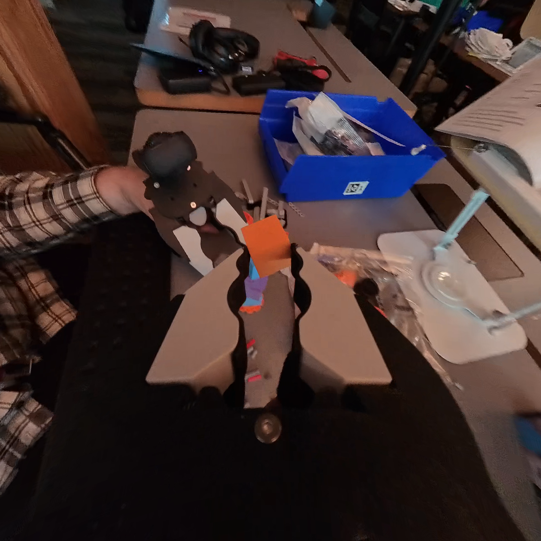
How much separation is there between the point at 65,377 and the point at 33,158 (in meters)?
0.525

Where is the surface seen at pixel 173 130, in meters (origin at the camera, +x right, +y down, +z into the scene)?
(-0.212, -0.305, 0.497)

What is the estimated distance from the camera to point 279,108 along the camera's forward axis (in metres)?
0.463

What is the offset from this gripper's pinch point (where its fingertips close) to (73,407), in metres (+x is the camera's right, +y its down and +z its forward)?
(-0.185, 0.143, 0.061)

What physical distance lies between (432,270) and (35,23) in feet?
2.650

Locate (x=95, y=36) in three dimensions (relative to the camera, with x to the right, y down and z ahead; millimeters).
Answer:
(-1854, -2479, 2407)

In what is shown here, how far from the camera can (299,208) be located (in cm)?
42.8

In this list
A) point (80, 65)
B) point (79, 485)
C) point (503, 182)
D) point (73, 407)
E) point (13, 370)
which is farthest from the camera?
point (80, 65)

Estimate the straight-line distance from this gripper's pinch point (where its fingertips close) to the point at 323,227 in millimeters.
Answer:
282

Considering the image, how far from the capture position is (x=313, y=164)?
0.356 metres

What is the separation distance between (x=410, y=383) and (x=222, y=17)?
1.307 metres

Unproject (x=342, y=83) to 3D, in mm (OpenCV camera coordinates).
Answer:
(220, -571, 694)

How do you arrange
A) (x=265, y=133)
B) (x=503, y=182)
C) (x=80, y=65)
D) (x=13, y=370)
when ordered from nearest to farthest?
1. (x=503, y=182)
2. (x=13, y=370)
3. (x=265, y=133)
4. (x=80, y=65)

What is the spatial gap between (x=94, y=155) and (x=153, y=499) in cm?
74.9

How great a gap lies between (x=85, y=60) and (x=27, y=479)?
3.216m

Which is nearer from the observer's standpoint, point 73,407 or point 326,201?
point 73,407

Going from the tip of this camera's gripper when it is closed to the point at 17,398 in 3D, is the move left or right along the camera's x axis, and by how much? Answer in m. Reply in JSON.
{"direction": "left", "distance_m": 0.321}

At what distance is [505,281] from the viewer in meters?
0.403

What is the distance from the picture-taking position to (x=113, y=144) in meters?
1.549

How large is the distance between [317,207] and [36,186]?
0.425 meters

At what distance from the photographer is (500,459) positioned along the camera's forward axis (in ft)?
0.845

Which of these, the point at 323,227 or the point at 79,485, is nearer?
the point at 79,485

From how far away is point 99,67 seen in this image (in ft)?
6.847

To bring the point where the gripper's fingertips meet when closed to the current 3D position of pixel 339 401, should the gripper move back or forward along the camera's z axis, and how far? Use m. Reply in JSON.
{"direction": "back", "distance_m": 0.093}

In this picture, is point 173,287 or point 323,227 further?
point 323,227

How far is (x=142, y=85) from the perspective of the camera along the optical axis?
0.510 m

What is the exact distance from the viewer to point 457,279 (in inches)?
14.69
